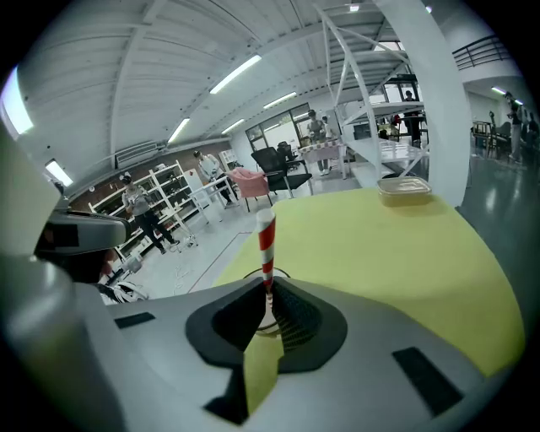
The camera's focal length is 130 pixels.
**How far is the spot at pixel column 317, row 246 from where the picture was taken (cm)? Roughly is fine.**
29cm

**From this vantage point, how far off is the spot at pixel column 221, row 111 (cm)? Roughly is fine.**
347cm

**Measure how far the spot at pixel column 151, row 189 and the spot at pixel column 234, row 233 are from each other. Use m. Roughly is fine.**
3.36m

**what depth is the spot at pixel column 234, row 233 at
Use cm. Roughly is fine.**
199cm

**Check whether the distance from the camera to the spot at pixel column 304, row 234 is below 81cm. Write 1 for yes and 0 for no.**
1

